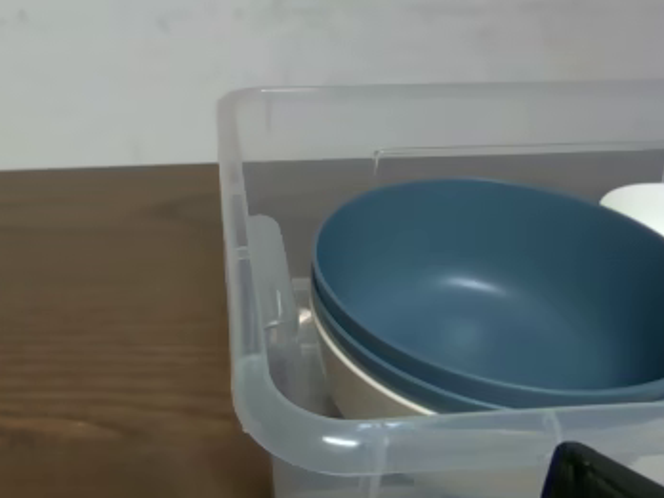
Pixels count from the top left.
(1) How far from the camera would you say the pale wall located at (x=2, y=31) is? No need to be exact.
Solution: Approximately 50 cm.
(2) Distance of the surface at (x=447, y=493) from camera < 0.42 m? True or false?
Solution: True.
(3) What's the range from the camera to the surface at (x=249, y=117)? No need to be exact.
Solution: Approximately 36 cm.
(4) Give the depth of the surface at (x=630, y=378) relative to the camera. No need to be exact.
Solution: Approximately 30 cm.
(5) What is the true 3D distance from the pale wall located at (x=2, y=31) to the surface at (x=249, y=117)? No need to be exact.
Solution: Approximately 30 cm.
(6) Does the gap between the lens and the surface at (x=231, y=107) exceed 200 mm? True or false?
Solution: True.
